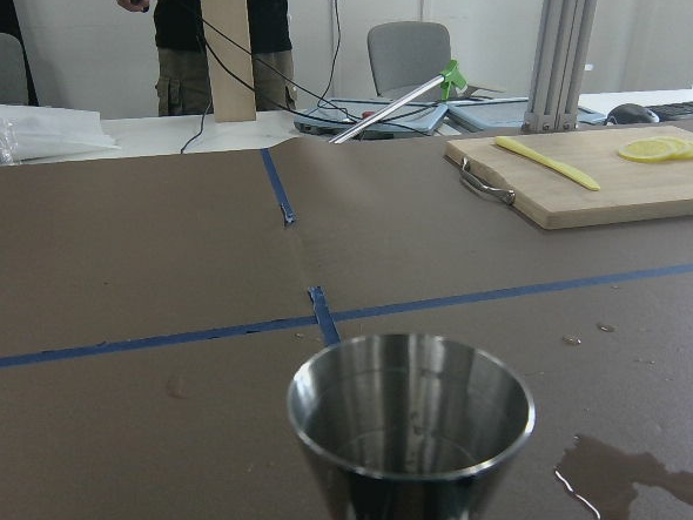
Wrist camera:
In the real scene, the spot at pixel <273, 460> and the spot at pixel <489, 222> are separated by thirty-one centimetres, point to point.
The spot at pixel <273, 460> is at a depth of twenty-five centimetres.
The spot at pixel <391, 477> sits fifteen centimetres from the camera.
